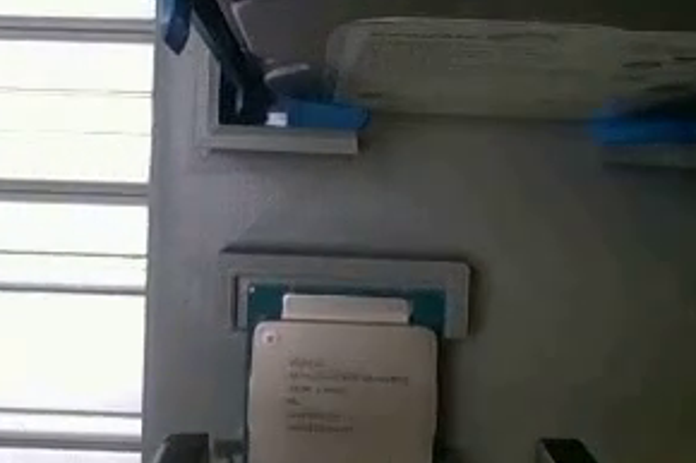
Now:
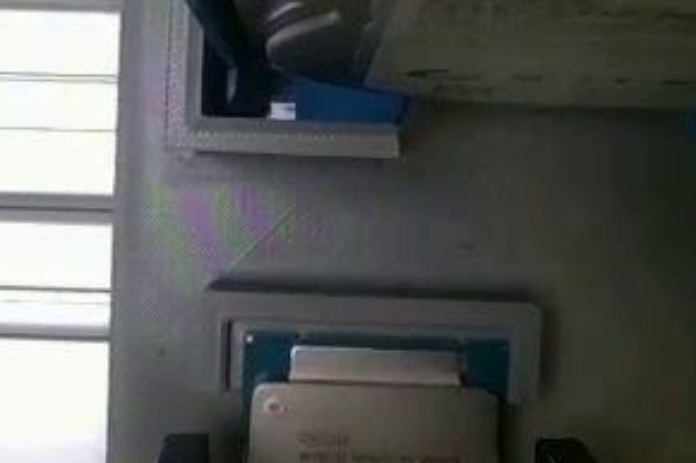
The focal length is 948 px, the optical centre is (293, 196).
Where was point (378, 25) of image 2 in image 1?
[333, 69]
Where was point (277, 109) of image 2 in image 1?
[273, 117]
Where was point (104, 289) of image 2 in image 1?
[142, 254]
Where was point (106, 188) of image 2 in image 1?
[143, 178]
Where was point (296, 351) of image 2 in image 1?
[287, 298]
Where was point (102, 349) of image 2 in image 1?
[140, 300]
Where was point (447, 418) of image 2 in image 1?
[399, 348]
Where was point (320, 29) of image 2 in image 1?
[297, 72]
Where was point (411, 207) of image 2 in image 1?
[373, 191]
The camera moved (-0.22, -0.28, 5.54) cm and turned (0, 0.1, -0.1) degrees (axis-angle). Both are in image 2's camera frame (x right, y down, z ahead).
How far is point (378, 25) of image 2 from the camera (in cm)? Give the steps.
In image 1: (333, 69)
Lens distortion: small
Without the rotation = (333, 69) rotated by (0, -0.1, 0.1) degrees = (332, 69)
Disparity in x = 332 - 378 = -46 px
Pixels from centre = 332 - 293 = 39 px
Depth = (focal length * move right - pixels from centre * move ahead) / disparity = (948 * (-0.22) - 39 * 5.54) / (-46) = (-208.56 - 216.06) / (-46) = -424.62 / (-46) = 9.2 cm
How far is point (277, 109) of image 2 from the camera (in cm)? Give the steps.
In image 1: (273, 117)
Lens distortion: small
Without the rotation = (273, 117) rotated by (0, -0.1, 0.1) degrees = (271, 117)
Disparity in y = 117 - 109 = 8 px, too small to triangulate
Depth by eye ~ 15.9 cm
